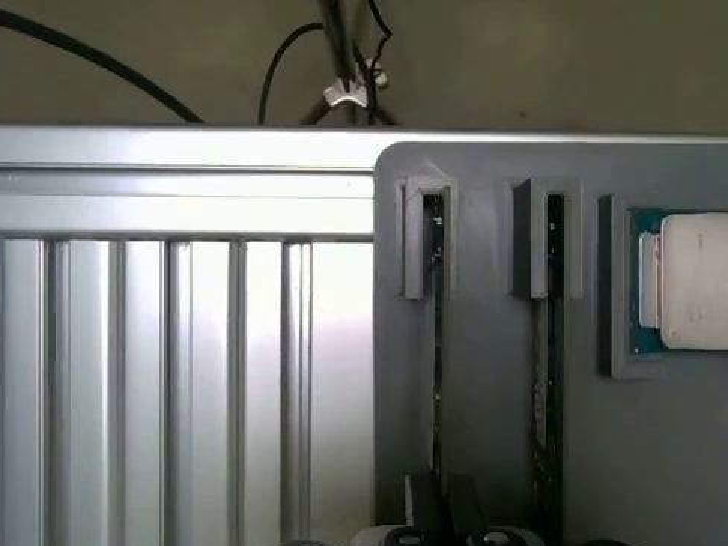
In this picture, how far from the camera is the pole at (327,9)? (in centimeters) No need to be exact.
43 cm
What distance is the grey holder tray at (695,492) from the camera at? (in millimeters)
188 mm
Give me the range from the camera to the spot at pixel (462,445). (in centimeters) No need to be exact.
19 cm
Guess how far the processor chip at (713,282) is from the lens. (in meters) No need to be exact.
0.17 m
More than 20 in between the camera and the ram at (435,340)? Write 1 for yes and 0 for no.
0
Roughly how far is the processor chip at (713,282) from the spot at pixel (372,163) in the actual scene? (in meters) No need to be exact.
0.11 m
